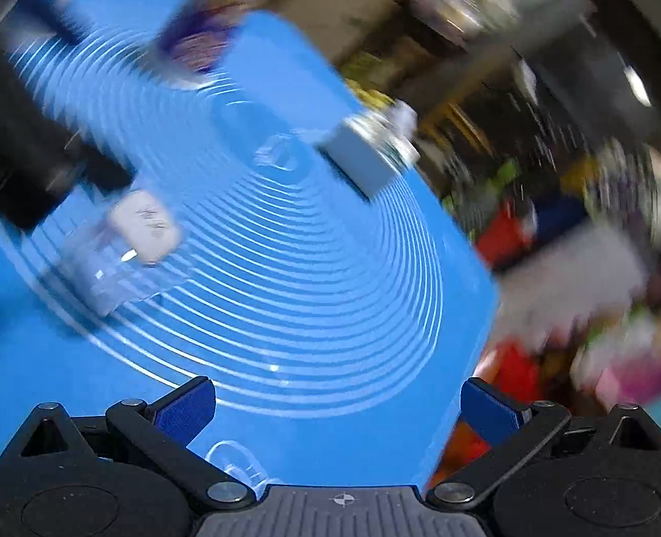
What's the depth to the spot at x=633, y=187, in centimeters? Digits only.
155
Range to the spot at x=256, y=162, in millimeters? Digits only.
336
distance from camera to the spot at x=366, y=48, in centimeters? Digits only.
132
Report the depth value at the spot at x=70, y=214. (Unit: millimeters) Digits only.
185
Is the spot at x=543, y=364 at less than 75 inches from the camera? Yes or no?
Yes.
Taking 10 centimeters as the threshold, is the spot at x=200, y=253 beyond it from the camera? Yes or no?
Yes.
